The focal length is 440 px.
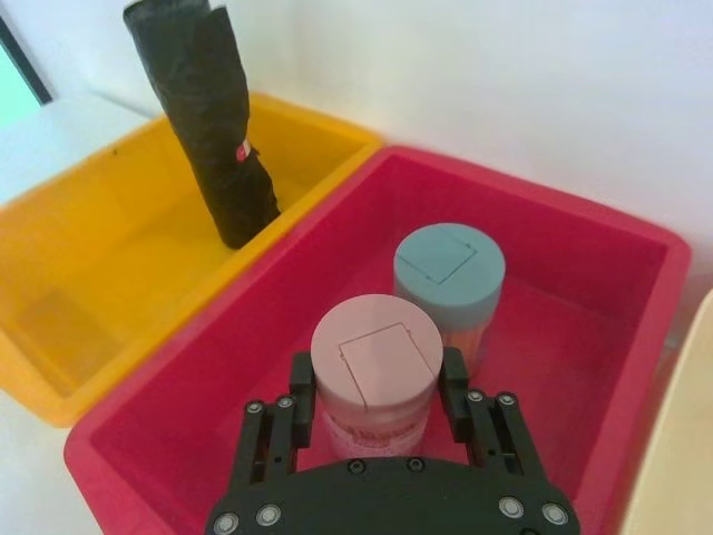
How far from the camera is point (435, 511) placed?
0.099 m

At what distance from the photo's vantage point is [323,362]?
0.154m

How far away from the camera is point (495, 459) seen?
12.6 centimetres

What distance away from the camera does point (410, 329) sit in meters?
0.159

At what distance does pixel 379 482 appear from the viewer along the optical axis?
10.5 centimetres

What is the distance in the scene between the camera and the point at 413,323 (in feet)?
0.525

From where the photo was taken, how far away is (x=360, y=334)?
158mm

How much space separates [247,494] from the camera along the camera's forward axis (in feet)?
0.348

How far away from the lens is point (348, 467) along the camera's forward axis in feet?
0.359
